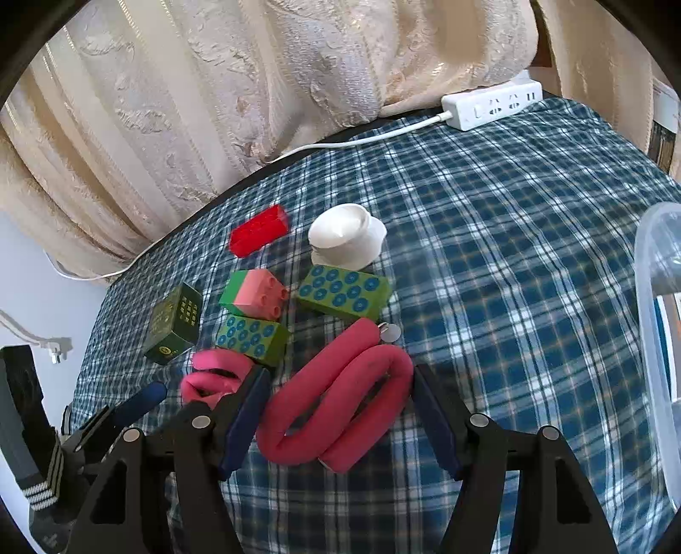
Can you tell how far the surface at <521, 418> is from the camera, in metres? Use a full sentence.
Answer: The distance from the camera to the surface at <521, 418> is 0.097 m.
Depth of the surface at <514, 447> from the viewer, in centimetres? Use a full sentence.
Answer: The distance from the camera to the surface at <514, 447> is 6.1 cm.
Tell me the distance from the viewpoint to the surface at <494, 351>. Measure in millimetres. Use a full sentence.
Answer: Measured from the camera, the surface at <494, 351> is 121 mm away.
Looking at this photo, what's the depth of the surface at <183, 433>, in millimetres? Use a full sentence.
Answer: In this image, the depth of the surface at <183, 433> is roughly 64 mm.
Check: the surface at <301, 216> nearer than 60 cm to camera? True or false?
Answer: true
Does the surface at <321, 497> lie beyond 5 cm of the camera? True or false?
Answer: true
